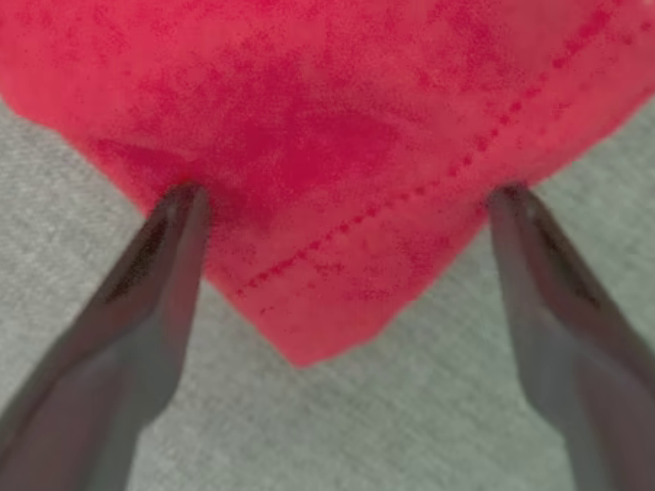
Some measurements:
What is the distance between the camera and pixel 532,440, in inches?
The range from the camera to pixel 532,440 is 5.1 inches.
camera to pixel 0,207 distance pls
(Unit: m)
Looking through the camera, pixel 0,207 is about 0.120 metres away.
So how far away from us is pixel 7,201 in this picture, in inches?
The distance between the lens and pixel 7,201 is 4.7 inches.
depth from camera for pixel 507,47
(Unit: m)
Measured from the camera, pixel 507,47 is 0.098 metres away.
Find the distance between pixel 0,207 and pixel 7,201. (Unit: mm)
Between pixel 0,207 and pixel 7,201, the distance is 2 millimetres.
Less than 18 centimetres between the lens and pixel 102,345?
yes
